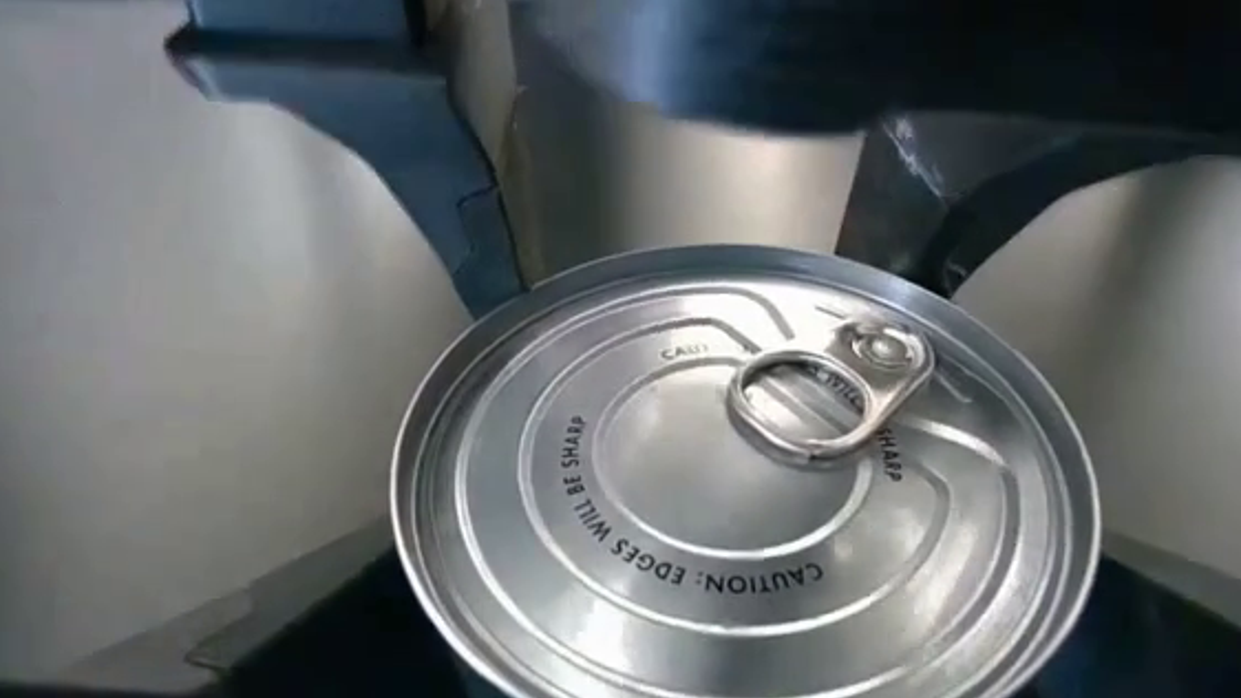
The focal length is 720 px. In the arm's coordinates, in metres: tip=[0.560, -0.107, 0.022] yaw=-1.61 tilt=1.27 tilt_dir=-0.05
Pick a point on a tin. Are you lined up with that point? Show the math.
Tin: pixel (747, 551)
Going straight down, the gripper lands at: (730, 524)
Offset right in the picture ~ 0.000 m
Offset up in the picture ~ -0.019 m
Picture right, in the arm's axes = (cos(yaw), sin(yaw)) = (cos(-1.61), sin(-1.61)) = (-0.039, -0.999)
Picture up, in the arm's axes = (-sin(yaw), cos(yaw)) = (0.999, -0.039)
Move = offset right * picture right + offset up * picture up = 0.000 * (-0.039, -0.999) + (-0.019) * (0.999, -0.039) = (-0.019, 0.001) m
Target = tip + move = (0.560, -0.107) + (-0.019, 0.001) = (0.541, -0.106) m
Length of the move = sqrt((-0.019)**2 + 0.001**2) = 0.019 m
Lined up (within 0.02 m)? 0.019 < 0.02, so yes
